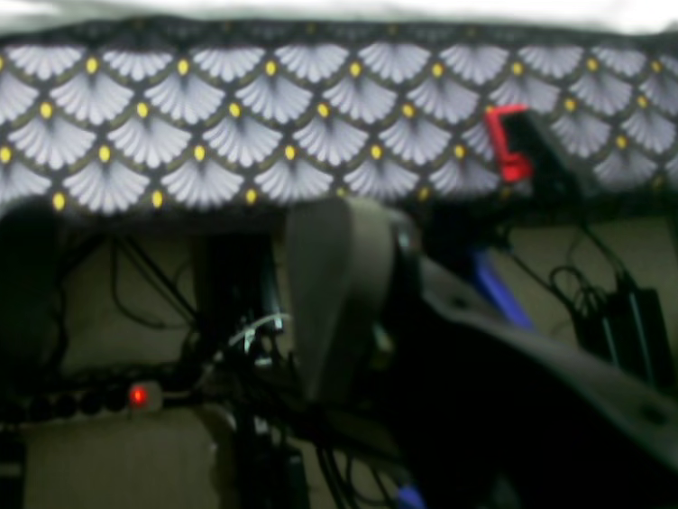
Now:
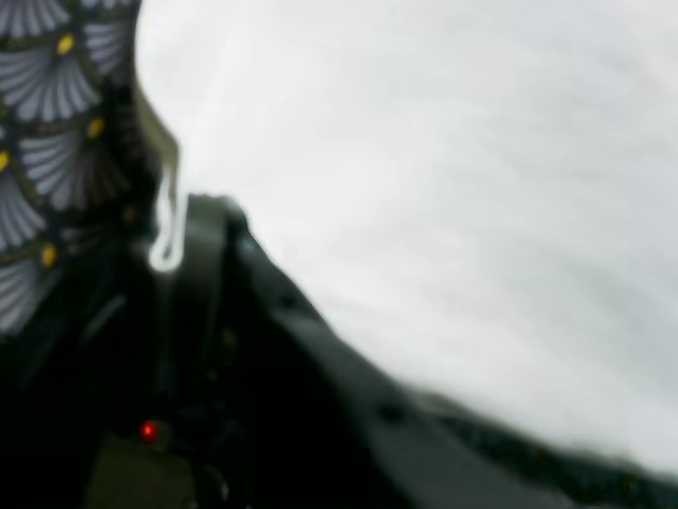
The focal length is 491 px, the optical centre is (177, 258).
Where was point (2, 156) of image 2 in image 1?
out of view
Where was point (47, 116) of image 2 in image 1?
out of view
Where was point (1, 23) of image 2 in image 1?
out of view
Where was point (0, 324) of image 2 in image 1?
out of view
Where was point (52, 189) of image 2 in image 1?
out of view
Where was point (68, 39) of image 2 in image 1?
out of view
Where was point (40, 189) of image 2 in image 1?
out of view
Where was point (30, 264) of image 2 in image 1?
out of view
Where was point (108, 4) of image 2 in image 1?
out of view
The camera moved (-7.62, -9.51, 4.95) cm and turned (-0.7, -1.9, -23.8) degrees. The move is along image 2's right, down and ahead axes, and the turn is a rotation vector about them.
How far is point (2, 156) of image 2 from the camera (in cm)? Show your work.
Same point in image 1: out of view, so can't triangulate
Depth ≈ 14.1 cm
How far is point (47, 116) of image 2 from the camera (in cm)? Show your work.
Same point in image 1: out of view, so can't triangulate
Depth ≈ 14.4 cm
